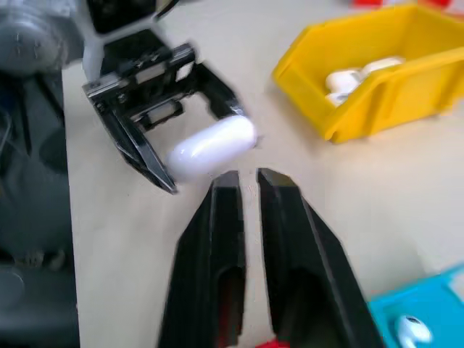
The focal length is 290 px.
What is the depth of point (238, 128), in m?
0.148
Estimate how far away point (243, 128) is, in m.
0.149
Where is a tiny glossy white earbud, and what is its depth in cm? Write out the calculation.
Pixel: (411, 330)
Opposite edges: (396, 331), (430, 331)
Size in the image = 430 - 396 = 34 px
Physical size ≈ 1.9 cm
Distance from the camera = focal length · physical size / size in the image = 290 · 1.9 / 34 = 16.2 cm
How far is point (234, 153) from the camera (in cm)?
15.0
